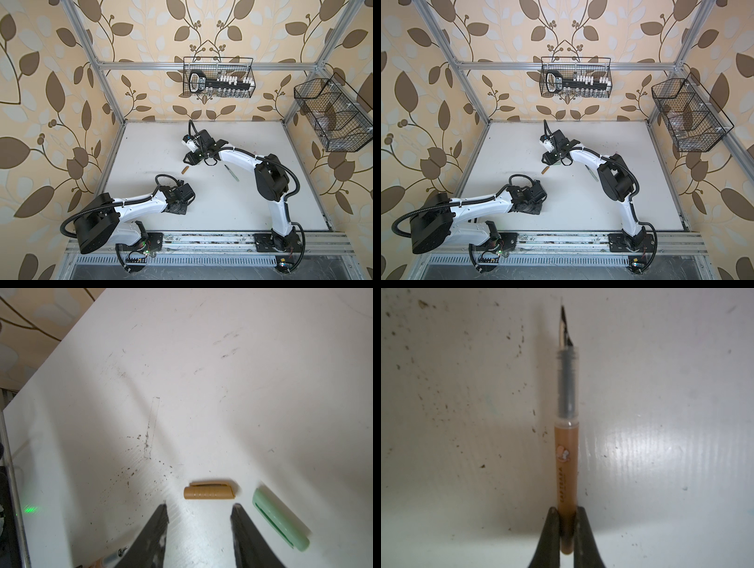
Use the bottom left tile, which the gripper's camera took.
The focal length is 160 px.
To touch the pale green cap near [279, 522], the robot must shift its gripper 7.8cm to the right, 5.7cm down and 3.1cm forward.
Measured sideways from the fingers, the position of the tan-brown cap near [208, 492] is 1.2cm to the right.
